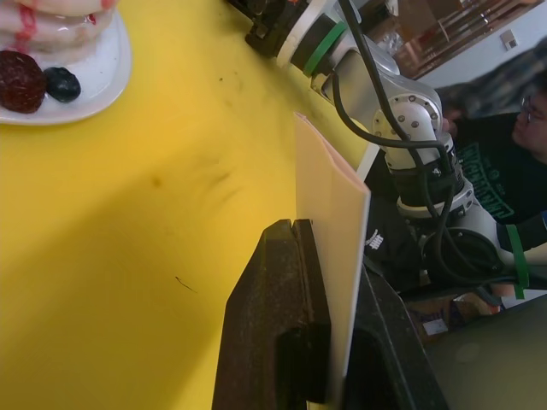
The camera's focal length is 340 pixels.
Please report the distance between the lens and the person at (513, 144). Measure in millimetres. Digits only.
919

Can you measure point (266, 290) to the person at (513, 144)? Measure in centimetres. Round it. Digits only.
110

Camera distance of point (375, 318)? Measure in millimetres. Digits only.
60

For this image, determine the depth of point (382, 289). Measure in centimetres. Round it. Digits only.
7

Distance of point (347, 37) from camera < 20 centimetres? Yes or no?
No

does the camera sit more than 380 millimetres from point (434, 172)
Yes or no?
No

